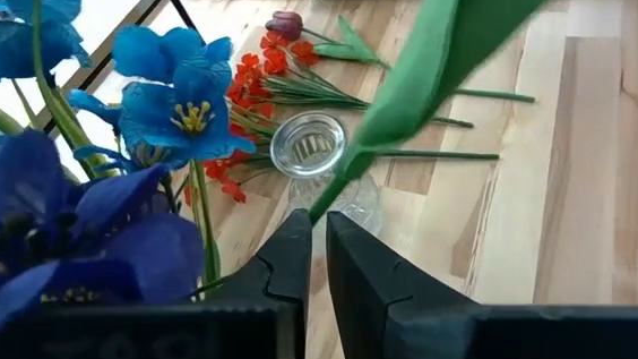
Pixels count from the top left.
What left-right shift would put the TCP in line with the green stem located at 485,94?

18.5 cm right to line up with the green stem located at 485,94.

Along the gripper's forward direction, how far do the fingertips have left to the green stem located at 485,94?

Around 26.8 cm forward.

